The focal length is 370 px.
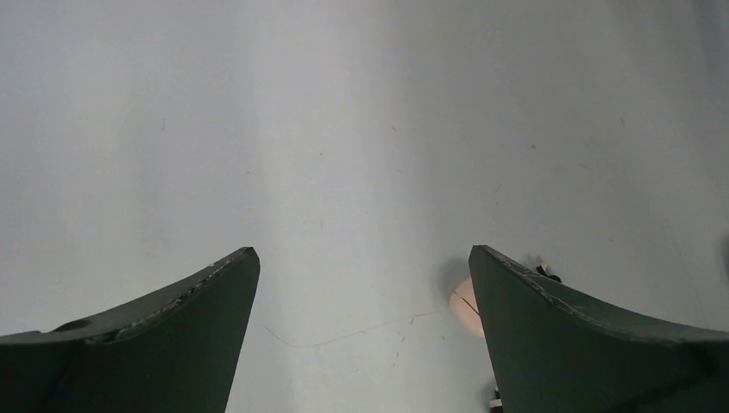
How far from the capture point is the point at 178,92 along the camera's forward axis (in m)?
0.35

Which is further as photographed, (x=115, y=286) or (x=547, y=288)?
(x=115, y=286)

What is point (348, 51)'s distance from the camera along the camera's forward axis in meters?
0.37

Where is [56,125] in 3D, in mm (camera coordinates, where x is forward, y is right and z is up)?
(340, -289, 76)

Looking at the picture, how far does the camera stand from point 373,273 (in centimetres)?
35.6

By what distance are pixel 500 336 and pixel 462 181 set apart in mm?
264

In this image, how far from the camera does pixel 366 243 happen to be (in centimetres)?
35.7

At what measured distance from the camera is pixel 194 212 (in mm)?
345

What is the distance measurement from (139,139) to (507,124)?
36.1 cm

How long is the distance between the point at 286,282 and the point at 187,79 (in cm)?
21.7

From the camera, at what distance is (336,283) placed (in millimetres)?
352

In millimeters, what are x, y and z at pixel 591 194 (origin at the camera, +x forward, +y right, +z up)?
(381, 232, 13)

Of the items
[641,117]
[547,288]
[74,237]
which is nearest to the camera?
[547,288]

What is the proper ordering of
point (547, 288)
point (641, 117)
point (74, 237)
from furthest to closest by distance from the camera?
point (641, 117) → point (74, 237) → point (547, 288)

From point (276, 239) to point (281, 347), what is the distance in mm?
100

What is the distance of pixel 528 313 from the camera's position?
0.10 metres

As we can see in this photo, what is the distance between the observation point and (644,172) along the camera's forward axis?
388 mm

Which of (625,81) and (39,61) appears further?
(625,81)

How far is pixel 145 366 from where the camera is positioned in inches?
3.02

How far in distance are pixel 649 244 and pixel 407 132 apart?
279 millimetres

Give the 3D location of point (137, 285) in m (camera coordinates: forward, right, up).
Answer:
(0.336, -0.210, -0.072)

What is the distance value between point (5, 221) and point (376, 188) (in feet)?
1.11

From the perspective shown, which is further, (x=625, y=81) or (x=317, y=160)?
(x=625, y=81)
